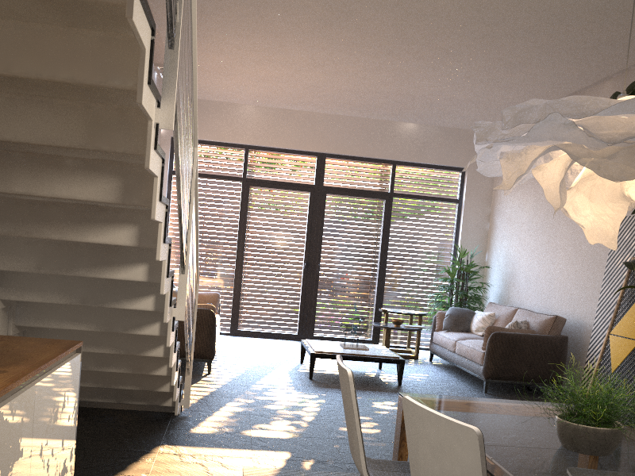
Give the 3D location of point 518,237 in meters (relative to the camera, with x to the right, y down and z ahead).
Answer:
(2.81, 0.00, 9.90)

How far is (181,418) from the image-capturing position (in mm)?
5289

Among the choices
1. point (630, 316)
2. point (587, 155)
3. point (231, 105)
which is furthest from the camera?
point (231, 105)

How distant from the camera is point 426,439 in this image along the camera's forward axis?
2.06 metres

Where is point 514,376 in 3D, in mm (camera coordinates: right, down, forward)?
(2163, 1516, 7617)

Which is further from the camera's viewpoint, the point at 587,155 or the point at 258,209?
the point at 258,209

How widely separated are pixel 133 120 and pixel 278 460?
264 cm

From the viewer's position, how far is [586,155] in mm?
2262

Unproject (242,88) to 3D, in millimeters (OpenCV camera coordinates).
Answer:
(-978, -1937, 9361)

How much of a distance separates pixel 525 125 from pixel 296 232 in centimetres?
862

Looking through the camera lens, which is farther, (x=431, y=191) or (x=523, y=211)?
(x=431, y=191)

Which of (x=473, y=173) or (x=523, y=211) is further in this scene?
(x=473, y=173)

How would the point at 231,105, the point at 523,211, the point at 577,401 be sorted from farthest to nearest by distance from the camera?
the point at 231,105
the point at 523,211
the point at 577,401

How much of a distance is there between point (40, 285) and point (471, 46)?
186 inches

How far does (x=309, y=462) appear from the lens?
4.43 meters

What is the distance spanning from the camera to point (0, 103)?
2.53 meters

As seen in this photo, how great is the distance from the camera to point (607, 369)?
6649 mm

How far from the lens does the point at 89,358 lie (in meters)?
4.54

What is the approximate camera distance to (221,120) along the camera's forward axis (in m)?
10.6

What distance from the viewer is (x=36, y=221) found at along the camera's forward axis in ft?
10.2

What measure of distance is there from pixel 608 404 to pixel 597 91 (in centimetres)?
649

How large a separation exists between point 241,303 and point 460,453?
906 centimetres

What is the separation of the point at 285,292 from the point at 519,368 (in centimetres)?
429
